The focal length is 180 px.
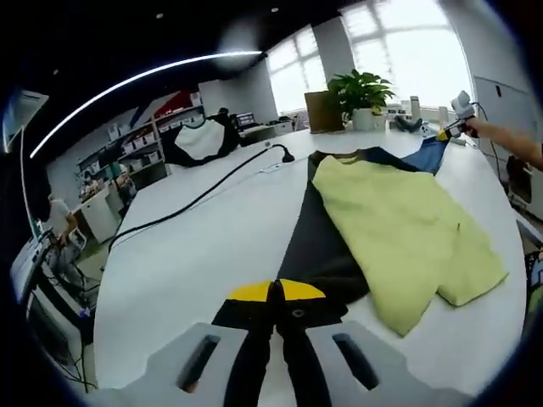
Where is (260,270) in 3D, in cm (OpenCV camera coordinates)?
(-1.7, 7.2, 17.3)

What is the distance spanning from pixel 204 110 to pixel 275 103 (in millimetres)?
2009

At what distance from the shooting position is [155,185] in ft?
2.358

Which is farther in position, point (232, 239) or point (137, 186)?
point (137, 186)

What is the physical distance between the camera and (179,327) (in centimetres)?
11.6

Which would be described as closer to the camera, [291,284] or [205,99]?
[291,284]

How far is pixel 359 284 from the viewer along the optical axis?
0.123m

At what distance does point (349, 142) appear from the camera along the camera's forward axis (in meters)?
0.639

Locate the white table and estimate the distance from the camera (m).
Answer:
[187,254], 0.216 m

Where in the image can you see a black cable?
(195, 199)

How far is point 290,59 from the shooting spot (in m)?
2.871

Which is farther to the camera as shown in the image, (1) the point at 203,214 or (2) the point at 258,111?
(2) the point at 258,111

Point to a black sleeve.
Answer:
[318,246]

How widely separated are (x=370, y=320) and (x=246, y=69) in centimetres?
573.0

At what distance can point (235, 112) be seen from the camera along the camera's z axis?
4695mm

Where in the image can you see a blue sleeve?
[428,154]

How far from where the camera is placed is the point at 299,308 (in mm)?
74

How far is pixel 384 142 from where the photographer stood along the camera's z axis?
0.563 m

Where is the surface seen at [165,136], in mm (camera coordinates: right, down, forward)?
(-651, -377, 831)

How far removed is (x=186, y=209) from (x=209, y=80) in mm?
5436

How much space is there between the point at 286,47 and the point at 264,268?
4230 mm
